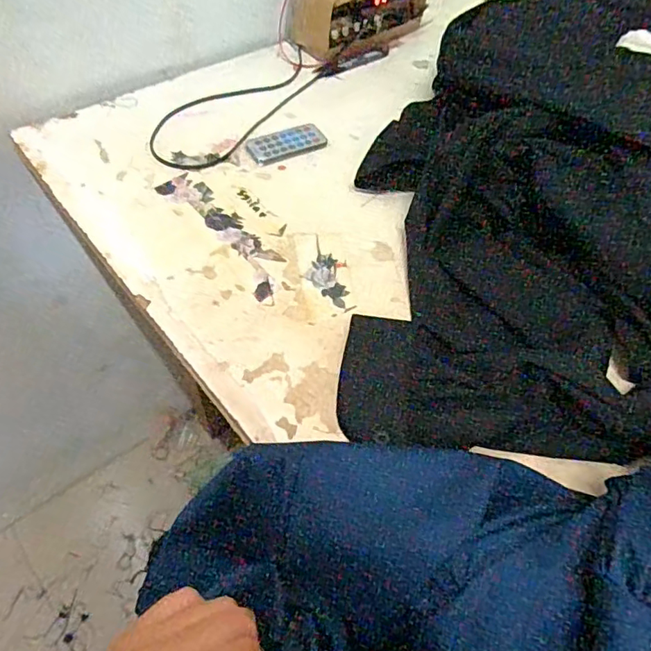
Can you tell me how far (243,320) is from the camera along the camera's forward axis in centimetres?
46.3

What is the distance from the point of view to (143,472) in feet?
3.699

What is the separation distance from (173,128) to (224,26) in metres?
0.176

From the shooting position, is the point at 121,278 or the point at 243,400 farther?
the point at 121,278

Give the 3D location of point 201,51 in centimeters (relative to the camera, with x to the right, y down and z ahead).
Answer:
(-15.5, -34.3, 68.3)

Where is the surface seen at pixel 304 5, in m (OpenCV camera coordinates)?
(-0.027, -0.404, 0.691)

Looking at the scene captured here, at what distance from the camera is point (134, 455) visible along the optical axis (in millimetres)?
1120

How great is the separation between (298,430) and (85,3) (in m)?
0.503

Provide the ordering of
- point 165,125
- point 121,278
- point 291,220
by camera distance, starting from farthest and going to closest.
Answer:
point 165,125 > point 291,220 > point 121,278

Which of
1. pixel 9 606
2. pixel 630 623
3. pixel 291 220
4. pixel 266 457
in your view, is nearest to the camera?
pixel 630 623

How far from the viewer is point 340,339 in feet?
1.499

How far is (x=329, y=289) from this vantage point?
490 millimetres

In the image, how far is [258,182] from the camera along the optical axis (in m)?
0.567

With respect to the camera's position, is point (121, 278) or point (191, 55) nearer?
point (121, 278)

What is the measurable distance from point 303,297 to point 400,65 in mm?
395

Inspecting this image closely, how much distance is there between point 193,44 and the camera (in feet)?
2.213

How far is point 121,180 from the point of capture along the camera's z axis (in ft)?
1.823

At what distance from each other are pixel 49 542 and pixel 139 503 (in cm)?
17.2

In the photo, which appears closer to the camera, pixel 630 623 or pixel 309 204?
pixel 630 623

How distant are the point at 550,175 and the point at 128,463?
960 mm

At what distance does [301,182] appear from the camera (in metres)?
0.572

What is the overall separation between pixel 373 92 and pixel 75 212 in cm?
37.3

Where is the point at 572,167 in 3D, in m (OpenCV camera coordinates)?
(0.223, -0.142, 0.493)
